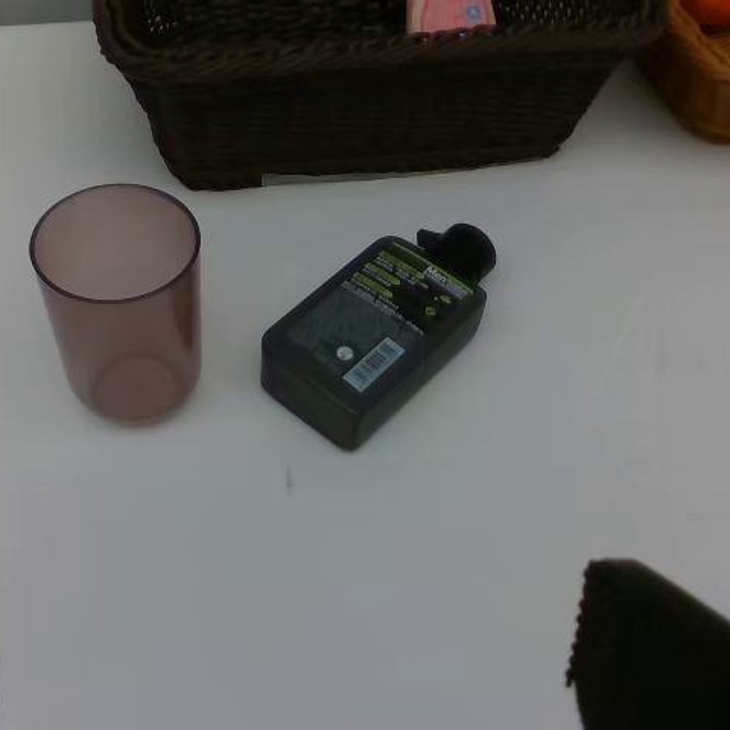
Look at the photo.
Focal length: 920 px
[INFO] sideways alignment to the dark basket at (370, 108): 6.1 centimeters right.
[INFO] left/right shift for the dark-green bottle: 5.4 centimeters right.
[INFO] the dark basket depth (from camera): 49.9 centimeters.
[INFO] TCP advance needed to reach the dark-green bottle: 30.1 centimeters.
